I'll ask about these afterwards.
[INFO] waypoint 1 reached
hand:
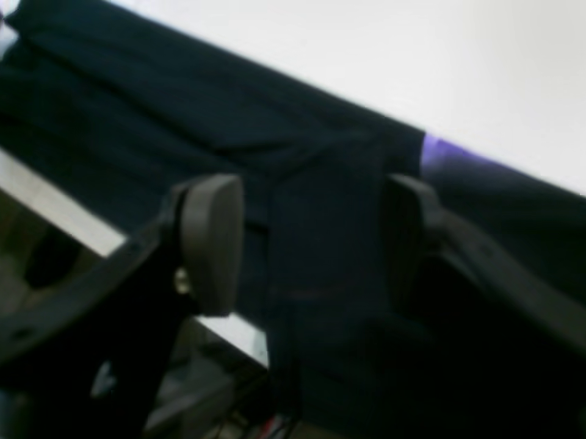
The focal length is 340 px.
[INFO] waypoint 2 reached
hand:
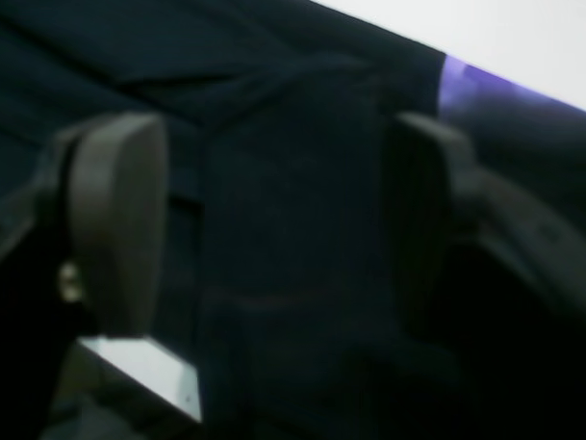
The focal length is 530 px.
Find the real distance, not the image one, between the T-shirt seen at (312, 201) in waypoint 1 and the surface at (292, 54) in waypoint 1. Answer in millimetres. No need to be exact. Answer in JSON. {"answer_mm": 135}
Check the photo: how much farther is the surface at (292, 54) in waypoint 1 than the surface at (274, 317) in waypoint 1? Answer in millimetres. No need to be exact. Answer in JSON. {"answer_mm": 43}
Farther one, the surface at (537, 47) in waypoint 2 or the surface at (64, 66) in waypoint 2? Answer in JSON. {"answer": "surface at (64, 66) in waypoint 2"}
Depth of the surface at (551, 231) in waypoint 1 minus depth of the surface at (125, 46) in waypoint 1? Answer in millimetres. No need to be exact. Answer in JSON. {"answer_mm": -139}
